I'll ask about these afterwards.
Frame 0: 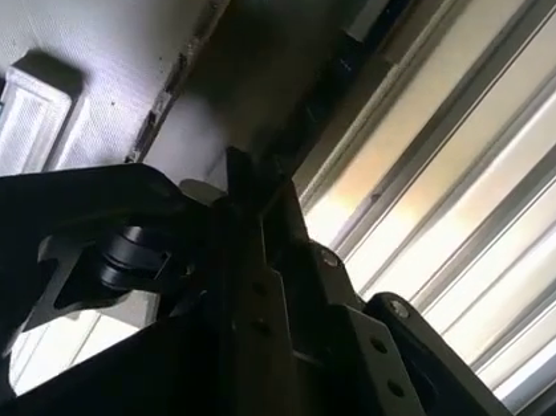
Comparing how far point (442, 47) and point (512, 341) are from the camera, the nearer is point (442, 47).
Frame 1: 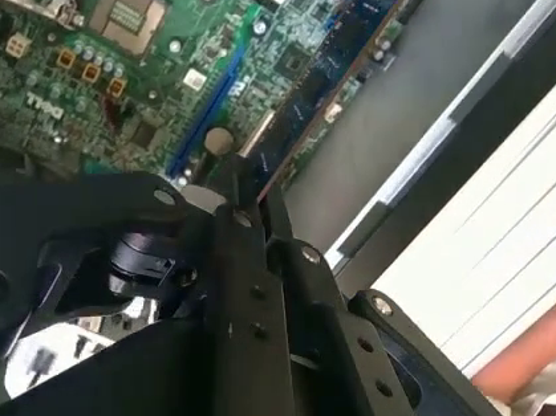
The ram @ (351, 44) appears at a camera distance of 0.136 m.
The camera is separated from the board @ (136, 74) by 0.345 m.
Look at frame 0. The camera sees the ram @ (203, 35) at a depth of 0.137 m.
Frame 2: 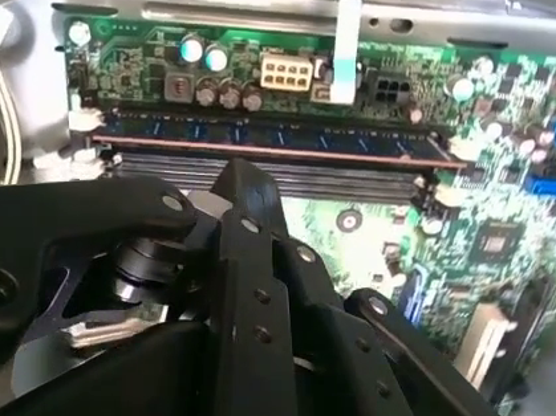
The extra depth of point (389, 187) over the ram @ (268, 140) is 0.038 m.
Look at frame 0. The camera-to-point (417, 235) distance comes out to 0.184 m.
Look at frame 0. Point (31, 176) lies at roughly 0.093 m from the camera.
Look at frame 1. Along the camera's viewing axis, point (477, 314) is 0.514 m out.
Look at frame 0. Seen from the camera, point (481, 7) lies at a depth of 0.149 m.
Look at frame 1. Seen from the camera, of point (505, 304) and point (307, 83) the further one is point (505, 304).
